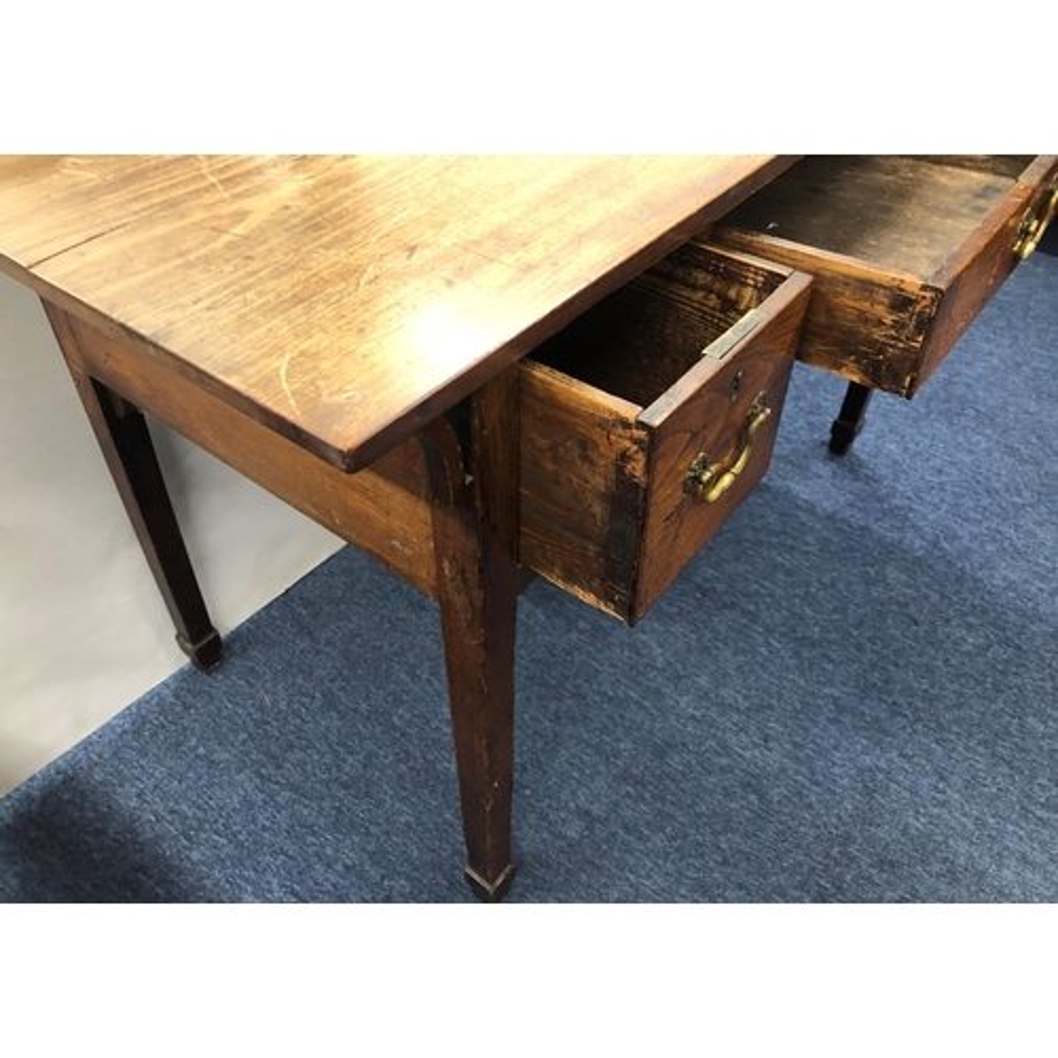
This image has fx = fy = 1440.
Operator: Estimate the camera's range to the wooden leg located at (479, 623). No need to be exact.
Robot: It's roughly 1.7 metres from the lens.
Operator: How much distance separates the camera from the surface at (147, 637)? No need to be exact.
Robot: It's about 2.4 metres away.
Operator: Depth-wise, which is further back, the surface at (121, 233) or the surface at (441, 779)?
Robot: The surface at (441, 779), by depth.
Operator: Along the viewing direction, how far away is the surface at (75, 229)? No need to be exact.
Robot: I'd say 1.5 metres.
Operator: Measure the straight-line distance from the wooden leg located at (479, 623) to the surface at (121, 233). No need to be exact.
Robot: It comes to 0.6 metres.
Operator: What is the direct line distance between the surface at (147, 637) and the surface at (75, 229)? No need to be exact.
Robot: Somewhere around 1.0 metres.
